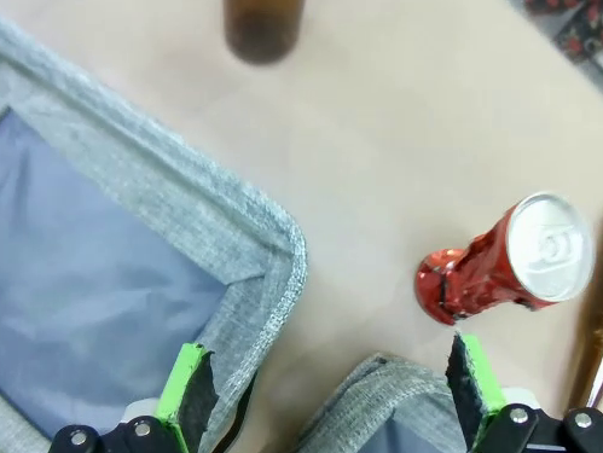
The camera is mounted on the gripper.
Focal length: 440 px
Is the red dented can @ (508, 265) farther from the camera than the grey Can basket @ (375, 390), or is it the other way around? the grey Can basket
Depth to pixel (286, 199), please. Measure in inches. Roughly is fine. about 11 in
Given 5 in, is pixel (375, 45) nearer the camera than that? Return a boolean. false
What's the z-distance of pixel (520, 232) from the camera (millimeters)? about 176 mm
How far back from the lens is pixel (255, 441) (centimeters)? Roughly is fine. about 26 cm
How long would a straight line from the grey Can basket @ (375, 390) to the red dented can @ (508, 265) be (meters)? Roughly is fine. about 0.09 m
